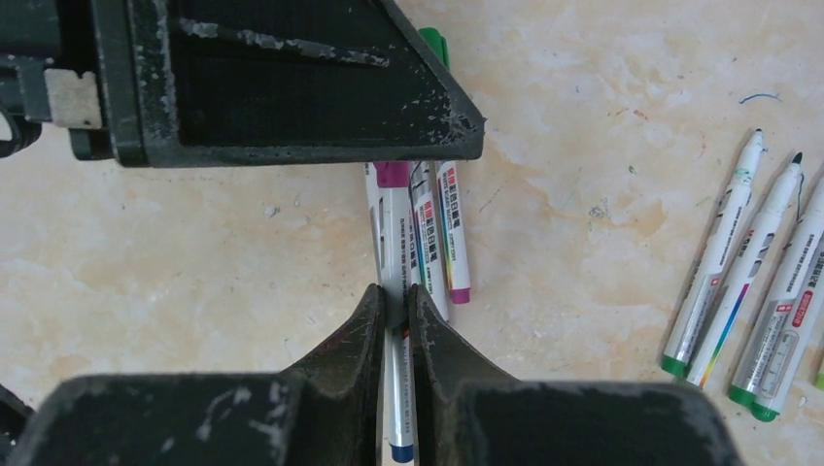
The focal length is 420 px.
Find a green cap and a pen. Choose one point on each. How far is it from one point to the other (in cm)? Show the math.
Green cap: at (765, 415), depth ≈ 20.0 cm
Pen: at (737, 196), depth ≈ 20.5 cm
Offset in the image plane ≈ 10.6 cm
Depth offset = 20.5 - 20.0 = 0.5 cm
Distance = √(offset in the image plane² + depth offset²) = √(10.6² + 0.5²) = 10.6 cm
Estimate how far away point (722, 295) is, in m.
0.207
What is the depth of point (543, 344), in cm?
21.6
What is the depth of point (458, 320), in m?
0.218
